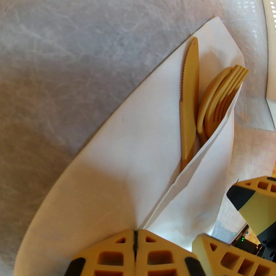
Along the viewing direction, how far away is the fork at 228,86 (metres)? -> 0.09 m
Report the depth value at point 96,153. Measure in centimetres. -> 7 cm
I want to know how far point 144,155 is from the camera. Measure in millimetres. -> 80 mm
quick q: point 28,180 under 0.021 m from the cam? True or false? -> false
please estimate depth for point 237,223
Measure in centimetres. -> 28 cm
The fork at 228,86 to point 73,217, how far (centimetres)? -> 10 cm
